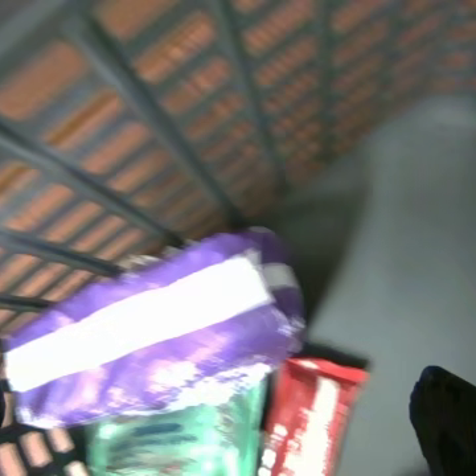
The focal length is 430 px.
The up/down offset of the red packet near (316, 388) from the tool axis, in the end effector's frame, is 13cm down.
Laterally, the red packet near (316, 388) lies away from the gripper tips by 7cm right.
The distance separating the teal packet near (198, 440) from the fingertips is 17cm.
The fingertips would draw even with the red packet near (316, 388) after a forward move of 13cm.
